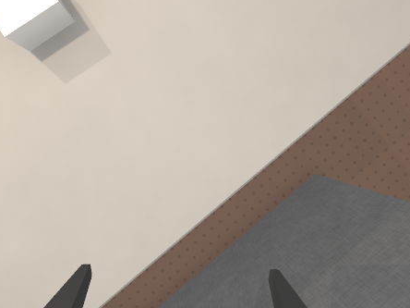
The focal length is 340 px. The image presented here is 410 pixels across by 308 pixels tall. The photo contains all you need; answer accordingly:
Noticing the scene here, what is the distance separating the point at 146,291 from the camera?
958mm

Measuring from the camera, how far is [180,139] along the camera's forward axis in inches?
10.57

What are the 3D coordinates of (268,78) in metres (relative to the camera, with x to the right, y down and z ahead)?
(0.049, -0.060, 0.273)

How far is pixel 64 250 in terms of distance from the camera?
0.264 m

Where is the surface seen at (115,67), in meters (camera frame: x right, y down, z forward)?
(-0.069, -0.066, 0.258)

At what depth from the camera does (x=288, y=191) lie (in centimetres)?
98.7

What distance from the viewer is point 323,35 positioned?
0.276m

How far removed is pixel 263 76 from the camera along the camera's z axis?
0.895 ft

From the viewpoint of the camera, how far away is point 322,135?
98.6 cm

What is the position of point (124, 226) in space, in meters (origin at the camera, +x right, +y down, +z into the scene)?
(-0.064, 0.058, 0.268)

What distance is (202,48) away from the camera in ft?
0.871

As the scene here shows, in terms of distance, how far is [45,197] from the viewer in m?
0.259
